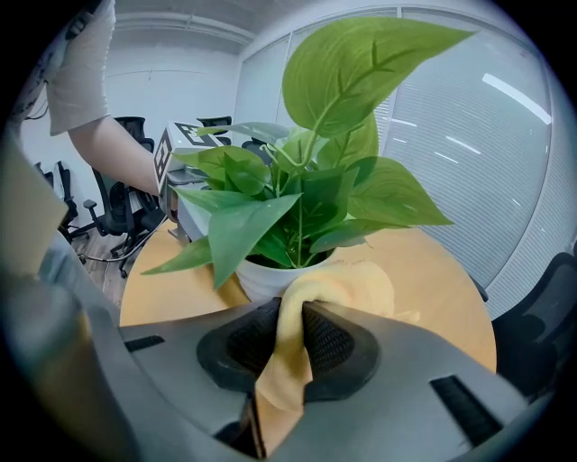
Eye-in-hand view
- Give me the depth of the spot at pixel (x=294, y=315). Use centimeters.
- 9.3 centimetres
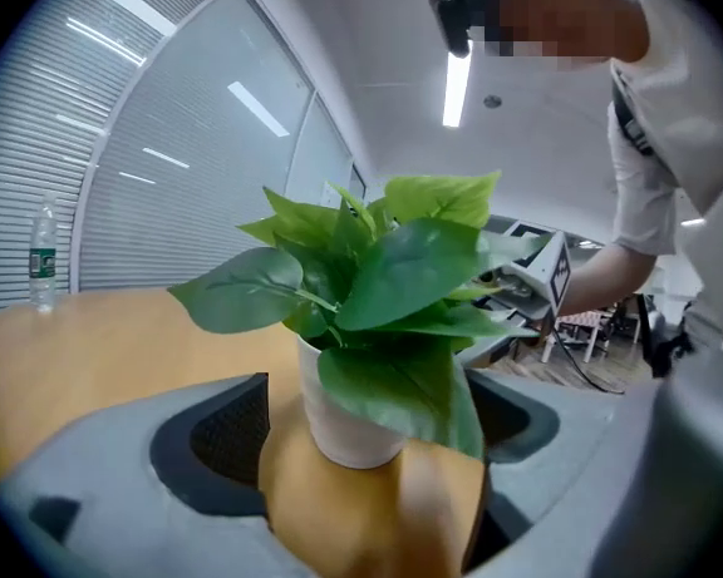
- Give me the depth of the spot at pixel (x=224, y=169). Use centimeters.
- 75.4 centimetres
